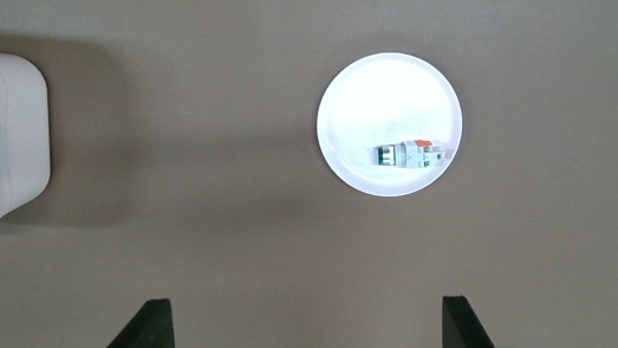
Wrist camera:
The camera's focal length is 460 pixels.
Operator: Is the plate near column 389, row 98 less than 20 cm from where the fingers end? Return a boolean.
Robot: false
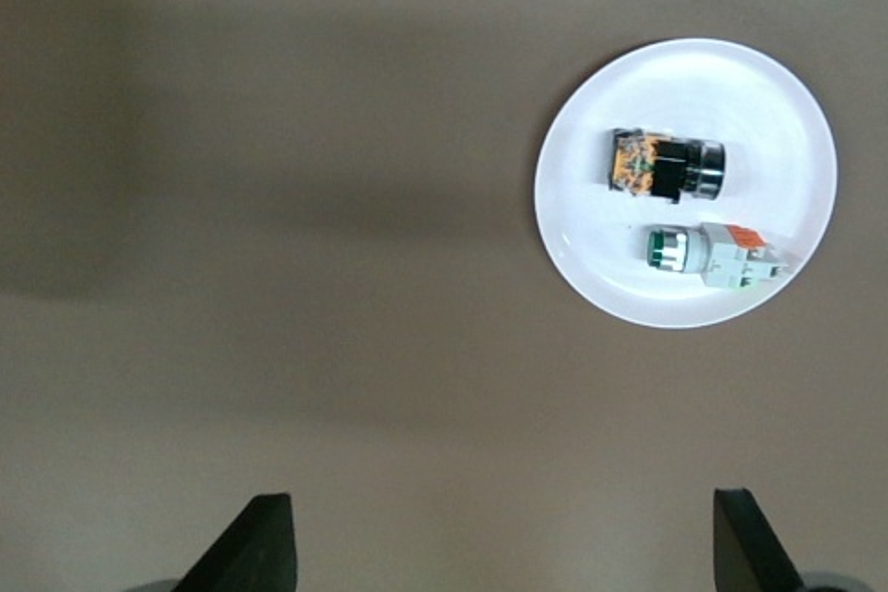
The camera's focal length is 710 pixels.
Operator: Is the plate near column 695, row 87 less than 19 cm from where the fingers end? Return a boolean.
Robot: false
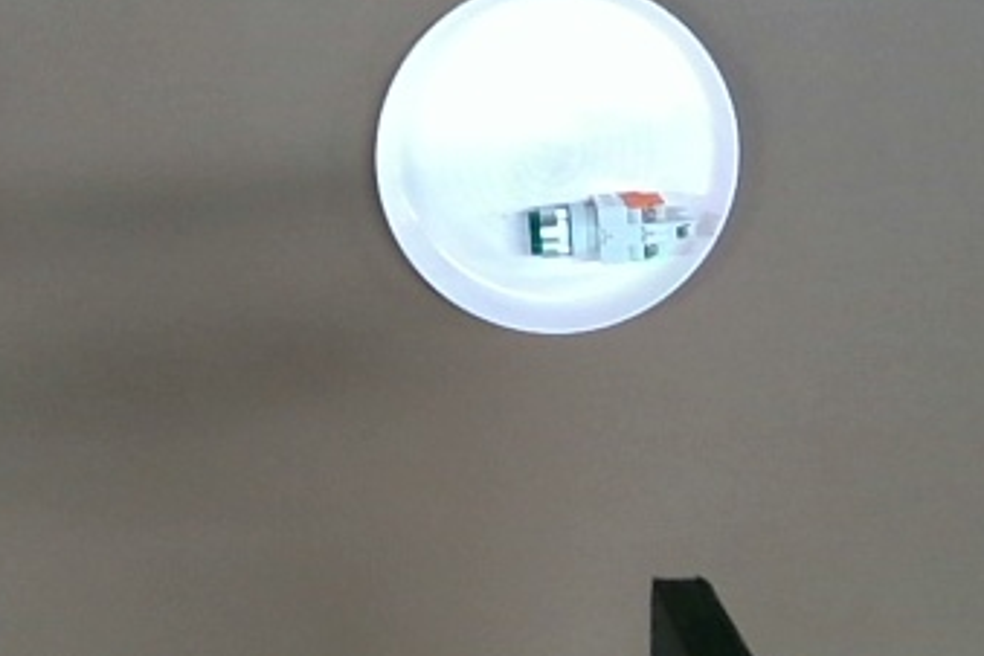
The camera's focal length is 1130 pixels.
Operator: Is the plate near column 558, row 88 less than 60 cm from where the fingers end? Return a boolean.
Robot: true
